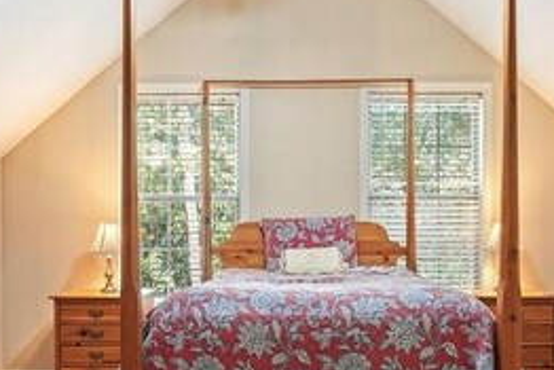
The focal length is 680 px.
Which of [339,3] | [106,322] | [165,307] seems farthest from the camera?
[339,3]

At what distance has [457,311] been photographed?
2694 millimetres

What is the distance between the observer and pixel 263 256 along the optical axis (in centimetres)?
469

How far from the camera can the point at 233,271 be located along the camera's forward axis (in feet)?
14.5

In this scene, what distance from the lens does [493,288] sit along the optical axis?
15.3 feet

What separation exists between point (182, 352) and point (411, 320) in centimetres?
92

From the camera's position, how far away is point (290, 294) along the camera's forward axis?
282cm

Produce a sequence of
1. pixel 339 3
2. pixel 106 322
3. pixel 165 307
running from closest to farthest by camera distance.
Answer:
pixel 165 307 < pixel 106 322 < pixel 339 3

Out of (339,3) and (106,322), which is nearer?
(106,322)

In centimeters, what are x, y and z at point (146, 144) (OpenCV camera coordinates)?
(-97, -29, 512)

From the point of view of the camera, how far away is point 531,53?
4.61 m

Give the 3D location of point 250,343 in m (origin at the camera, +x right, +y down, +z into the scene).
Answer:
(-0.11, 0.64, 2.69)

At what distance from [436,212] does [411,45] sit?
4.11 ft

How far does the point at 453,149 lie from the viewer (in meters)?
5.12

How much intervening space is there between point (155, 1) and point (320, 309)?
2.92m

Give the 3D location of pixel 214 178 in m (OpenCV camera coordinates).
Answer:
(-0.46, -0.04, 5.10)

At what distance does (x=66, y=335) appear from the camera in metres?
4.39

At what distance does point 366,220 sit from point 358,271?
80cm

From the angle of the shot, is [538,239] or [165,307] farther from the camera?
[538,239]

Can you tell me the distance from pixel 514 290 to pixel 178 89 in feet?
10.6

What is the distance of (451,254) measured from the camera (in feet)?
16.5

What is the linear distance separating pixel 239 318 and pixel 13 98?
8.32ft

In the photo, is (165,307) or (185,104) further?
(185,104)
